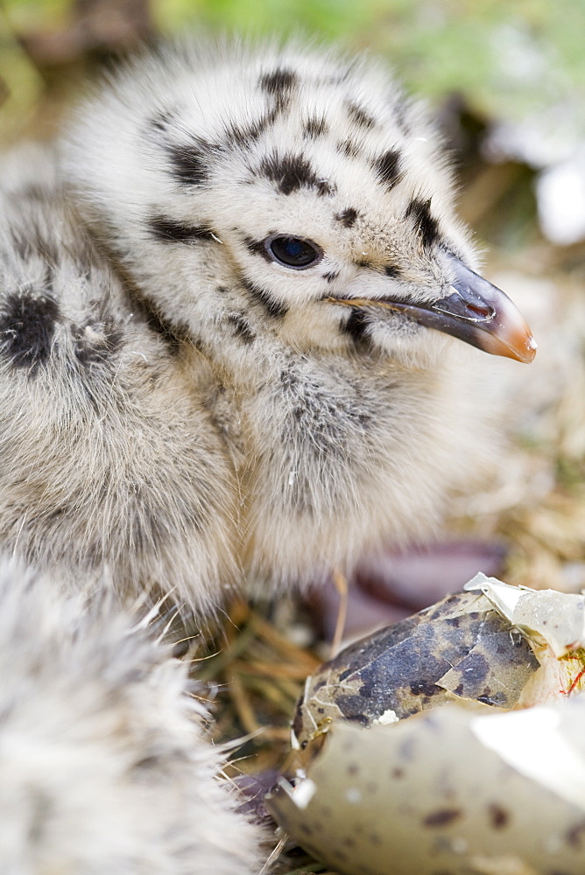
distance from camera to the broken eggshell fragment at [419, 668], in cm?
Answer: 20.3
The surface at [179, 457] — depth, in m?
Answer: 0.227
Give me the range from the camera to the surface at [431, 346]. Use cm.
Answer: 23.4
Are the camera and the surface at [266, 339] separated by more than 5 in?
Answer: yes
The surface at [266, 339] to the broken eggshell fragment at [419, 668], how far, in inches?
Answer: 2.7
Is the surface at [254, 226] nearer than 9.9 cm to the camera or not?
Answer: no
